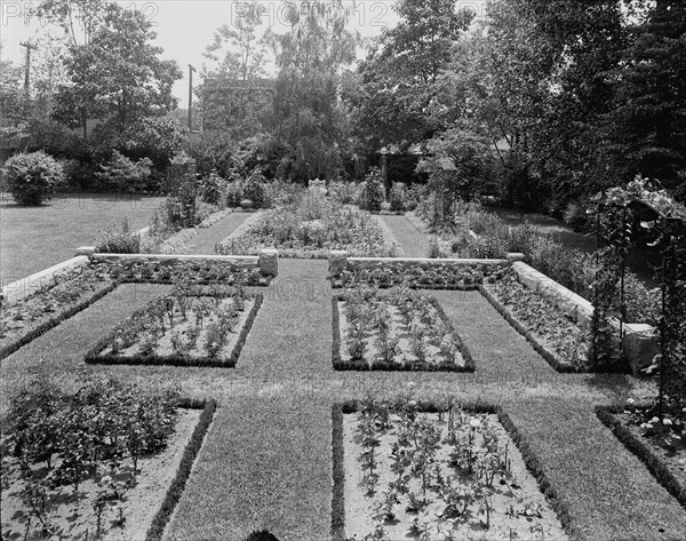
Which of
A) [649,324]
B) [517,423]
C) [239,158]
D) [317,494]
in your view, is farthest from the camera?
[239,158]

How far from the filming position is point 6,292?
8.30 meters

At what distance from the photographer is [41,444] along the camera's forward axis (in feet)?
14.9

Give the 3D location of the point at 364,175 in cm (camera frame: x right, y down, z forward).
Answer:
(97, -437, 2750)

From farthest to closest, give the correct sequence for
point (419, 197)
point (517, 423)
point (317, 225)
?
point (419, 197), point (317, 225), point (517, 423)

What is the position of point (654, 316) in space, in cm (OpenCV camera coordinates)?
(380, 56, 728)

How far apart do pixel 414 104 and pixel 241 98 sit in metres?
16.4

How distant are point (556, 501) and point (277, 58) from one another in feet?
85.3

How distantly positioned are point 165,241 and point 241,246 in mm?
1752

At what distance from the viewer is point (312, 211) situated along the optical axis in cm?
1617

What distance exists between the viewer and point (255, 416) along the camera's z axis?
543cm

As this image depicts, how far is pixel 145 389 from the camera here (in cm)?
590

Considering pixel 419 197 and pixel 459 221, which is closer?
pixel 459 221

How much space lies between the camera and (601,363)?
6703mm

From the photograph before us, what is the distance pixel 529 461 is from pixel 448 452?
63 cm

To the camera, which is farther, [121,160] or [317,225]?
[121,160]

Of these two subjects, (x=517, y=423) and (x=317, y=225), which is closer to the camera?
(x=517, y=423)

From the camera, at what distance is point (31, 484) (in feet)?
12.7

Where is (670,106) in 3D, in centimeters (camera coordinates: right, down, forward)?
(639, -319, 1165)

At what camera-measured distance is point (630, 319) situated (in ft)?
24.5

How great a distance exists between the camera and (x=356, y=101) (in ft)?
90.2

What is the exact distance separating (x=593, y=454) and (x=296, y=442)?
7.99 feet

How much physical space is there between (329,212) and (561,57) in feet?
23.7
